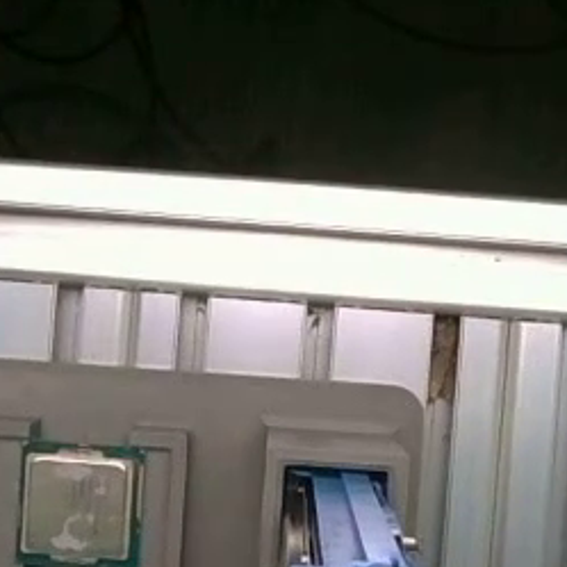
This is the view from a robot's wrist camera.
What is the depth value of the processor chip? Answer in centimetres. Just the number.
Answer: 26.5
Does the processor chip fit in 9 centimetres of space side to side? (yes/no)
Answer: Yes
